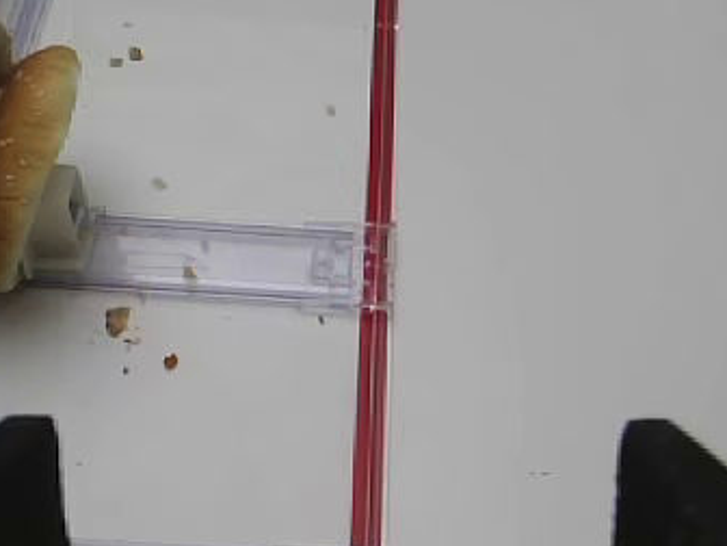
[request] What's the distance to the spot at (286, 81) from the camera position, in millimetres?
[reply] 457
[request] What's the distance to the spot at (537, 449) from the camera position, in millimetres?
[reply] 369
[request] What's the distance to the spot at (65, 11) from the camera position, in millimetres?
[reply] 474
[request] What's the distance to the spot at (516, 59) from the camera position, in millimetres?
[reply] 475
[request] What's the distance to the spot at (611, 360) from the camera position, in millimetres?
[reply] 391
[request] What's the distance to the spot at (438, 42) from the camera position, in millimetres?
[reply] 479
